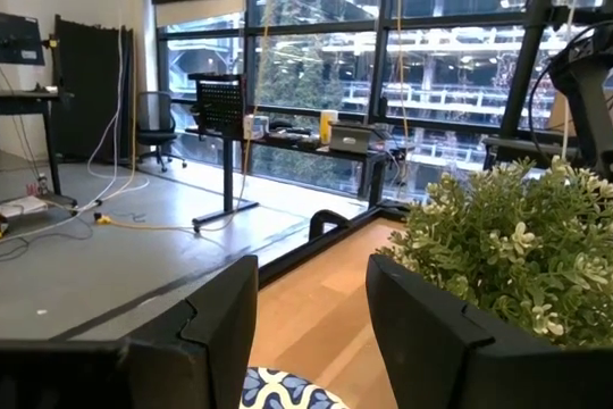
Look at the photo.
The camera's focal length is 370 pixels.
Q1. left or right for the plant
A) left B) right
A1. B

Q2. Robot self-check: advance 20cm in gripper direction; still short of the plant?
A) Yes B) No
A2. B

